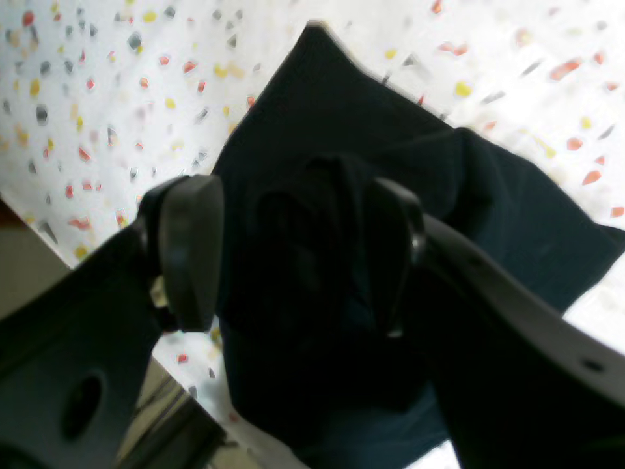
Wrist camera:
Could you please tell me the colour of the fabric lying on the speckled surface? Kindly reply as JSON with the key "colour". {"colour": "black"}
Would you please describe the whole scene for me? A crumpled piece of dark fabric lies on a white surface patterned with small colourful specks. Two dark gripper fingers reach in from the bottom of the view, and a darker, blurry area is visible past the surface's edge at the lower left.
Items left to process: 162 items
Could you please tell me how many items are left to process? 162 items
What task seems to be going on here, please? Handling cloth, possibly folding it
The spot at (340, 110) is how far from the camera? About 10.0 in.
